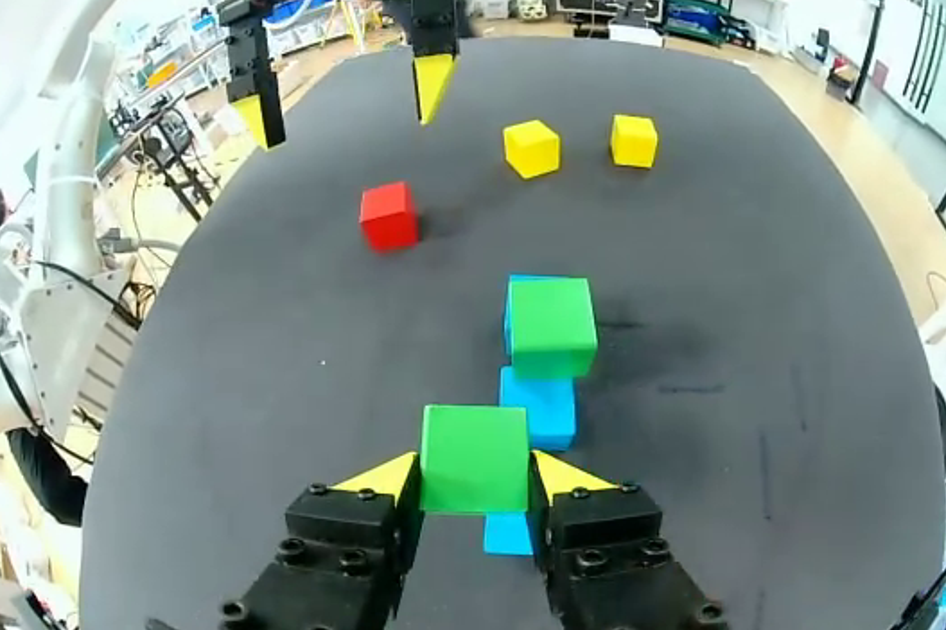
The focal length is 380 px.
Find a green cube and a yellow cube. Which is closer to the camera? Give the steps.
Green cube: at (473, 447), depth ≈ 9.9 cm
Yellow cube: at (530, 142), depth ≈ 24.1 cm
Comparison: 9.9 < 24.1
Closer to the camera: green cube
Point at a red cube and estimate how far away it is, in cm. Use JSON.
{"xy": [390, 225], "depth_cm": 22.4}
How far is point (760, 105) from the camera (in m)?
0.322
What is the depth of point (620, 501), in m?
0.070
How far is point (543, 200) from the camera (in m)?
0.248
